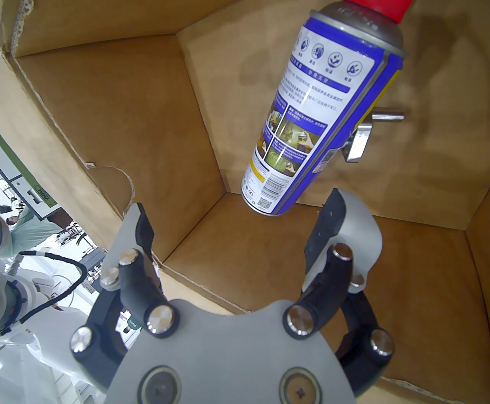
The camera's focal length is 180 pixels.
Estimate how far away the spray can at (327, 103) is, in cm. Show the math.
Actual span: about 6.0 cm
Edge pixels: (279, 85), (364, 117)
Span in the image = sqrt((364 - 279)^2 + (117 - 85)^2) = 91 px
Distance from the camera = focal length * actual span / span in the image = 180 * 6.0 / 91 = 11.9 cm
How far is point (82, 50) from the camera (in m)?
0.125
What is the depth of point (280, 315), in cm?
5.8
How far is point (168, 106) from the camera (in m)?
0.195
